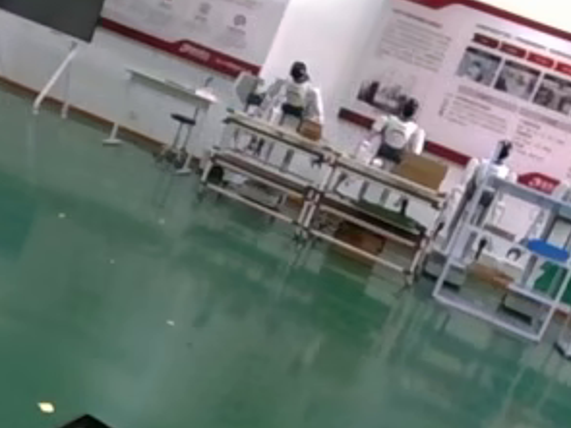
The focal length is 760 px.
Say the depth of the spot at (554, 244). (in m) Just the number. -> 6.22
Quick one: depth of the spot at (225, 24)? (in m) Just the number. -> 6.99
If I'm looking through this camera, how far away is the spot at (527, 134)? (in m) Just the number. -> 6.79
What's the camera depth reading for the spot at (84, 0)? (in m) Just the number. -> 6.82
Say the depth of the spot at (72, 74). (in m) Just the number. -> 7.14
